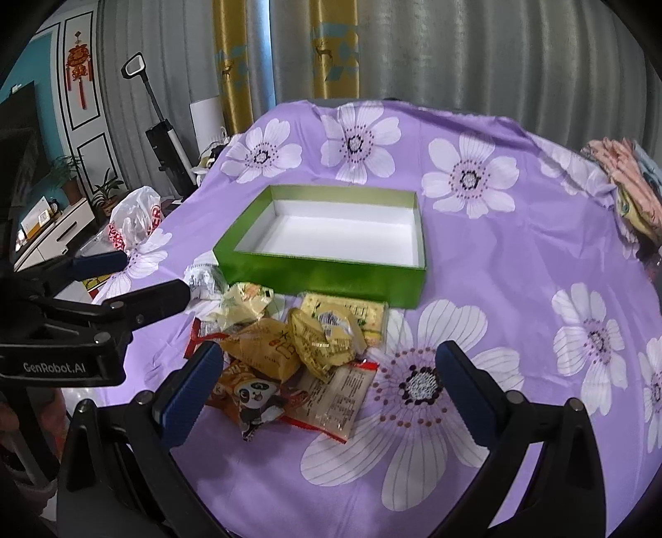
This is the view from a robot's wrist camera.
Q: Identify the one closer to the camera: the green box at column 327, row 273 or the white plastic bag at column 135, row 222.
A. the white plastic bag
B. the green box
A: B
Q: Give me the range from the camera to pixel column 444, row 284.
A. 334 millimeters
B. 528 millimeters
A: A
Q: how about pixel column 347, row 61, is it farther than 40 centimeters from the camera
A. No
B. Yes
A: B
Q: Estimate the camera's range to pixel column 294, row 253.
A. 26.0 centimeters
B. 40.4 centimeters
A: B
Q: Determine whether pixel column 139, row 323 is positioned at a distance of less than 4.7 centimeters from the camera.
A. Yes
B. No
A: B
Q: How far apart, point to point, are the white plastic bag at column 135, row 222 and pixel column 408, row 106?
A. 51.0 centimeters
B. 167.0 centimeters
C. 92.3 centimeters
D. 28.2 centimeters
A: C
